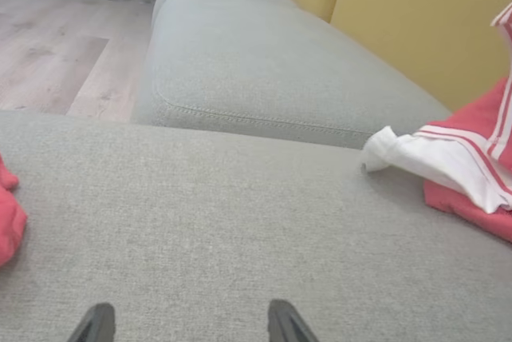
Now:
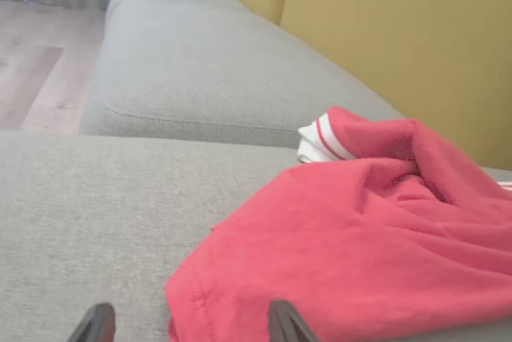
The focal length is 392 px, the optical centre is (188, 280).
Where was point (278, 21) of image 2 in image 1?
[329, 19]
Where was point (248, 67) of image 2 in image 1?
[304, 65]
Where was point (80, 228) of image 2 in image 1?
[155, 215]
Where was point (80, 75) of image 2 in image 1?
[124, 67]
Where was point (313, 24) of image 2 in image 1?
[367, 23]
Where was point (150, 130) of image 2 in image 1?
[205, 124]
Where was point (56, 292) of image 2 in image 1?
[137, 277]
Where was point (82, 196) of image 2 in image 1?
[154, 185]
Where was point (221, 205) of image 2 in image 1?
[291, 201]
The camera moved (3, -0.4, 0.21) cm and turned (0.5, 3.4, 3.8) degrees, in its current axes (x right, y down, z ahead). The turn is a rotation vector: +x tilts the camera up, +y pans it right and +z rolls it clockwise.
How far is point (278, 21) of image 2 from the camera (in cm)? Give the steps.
Same point in image 1: (329, 19)
Lens distortion: too large to triangulate
Depth by eye: about 141.0 cm
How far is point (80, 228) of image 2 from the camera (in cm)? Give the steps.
Same point in image 1: (155, 215)
Lens distortion: small
With the camera's turn undone = (155, 215) rotated by (-0.5, -3.4, -3.8) degrees = (127, 221)
Parallax in x = 127 - 80 = 47 px
Pixels from centre = 127 - 188 = -61 px
Depth = (focal length * move right - pixels from centre * move ahead) / parallax = (392 * 3 - (-61) * 0.21) / 47 = (1176 - (-12.81)) / 47 = 1188.81 / 47 = 25.3 cm
